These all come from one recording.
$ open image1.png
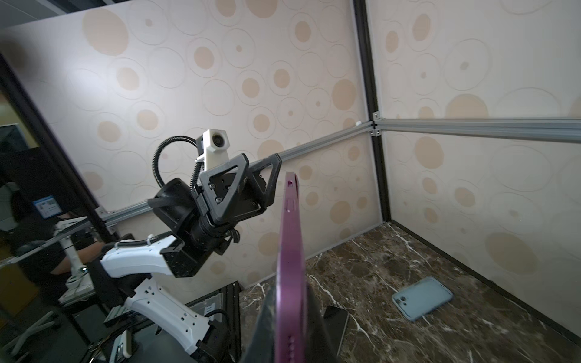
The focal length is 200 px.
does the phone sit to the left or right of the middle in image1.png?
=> right
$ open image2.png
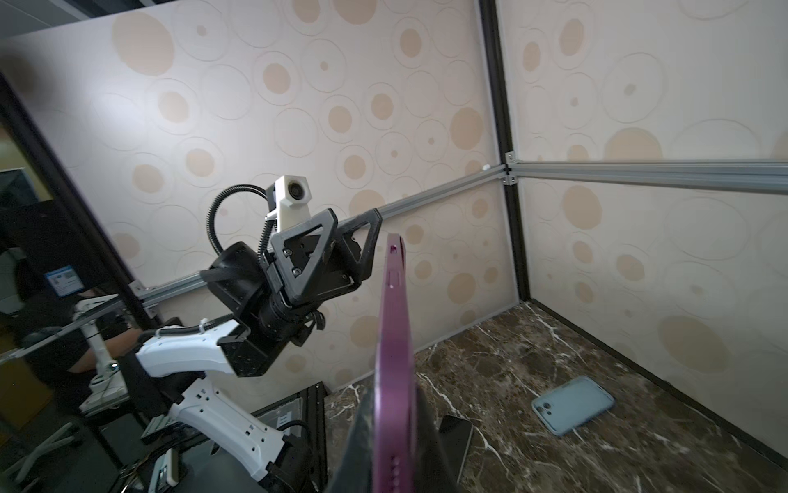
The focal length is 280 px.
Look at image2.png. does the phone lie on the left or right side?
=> right
